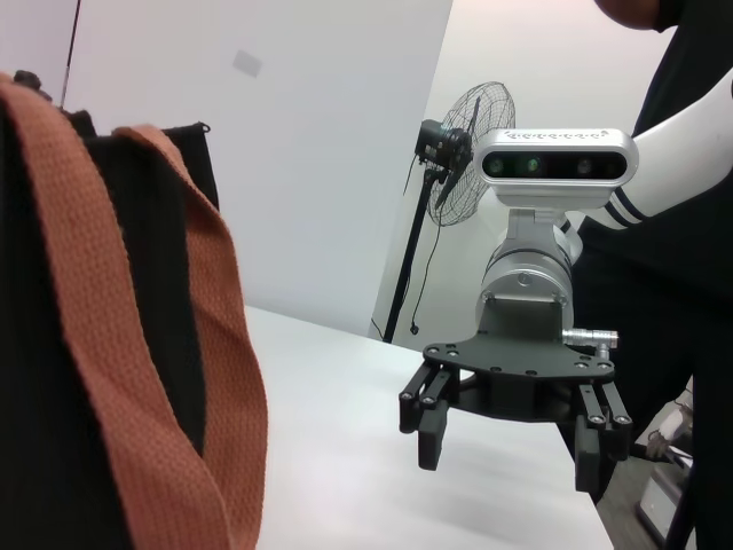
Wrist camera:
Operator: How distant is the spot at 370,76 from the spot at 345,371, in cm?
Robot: 32.3
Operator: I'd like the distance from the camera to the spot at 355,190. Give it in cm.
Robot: 78.9
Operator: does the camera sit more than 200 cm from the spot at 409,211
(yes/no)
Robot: yes
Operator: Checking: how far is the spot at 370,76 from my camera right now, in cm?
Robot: 75.6
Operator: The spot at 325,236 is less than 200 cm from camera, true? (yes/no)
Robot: yes
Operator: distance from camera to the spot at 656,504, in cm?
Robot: 233.6
